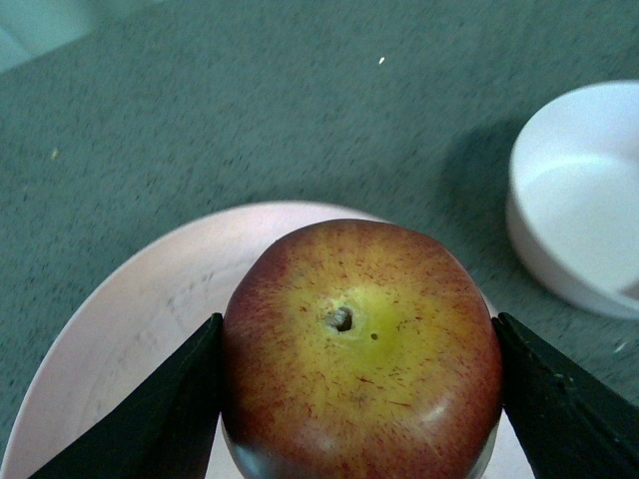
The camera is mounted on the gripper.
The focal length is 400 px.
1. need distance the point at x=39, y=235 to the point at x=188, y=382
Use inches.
9.4 in.
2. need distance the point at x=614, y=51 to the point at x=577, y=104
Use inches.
4.1 in.
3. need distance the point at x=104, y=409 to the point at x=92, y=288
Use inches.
2.9 in.
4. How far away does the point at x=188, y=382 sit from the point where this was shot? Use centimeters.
7.4 cm.
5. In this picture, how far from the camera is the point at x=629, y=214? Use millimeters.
214 mm.
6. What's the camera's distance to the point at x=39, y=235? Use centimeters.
25.4 cm.
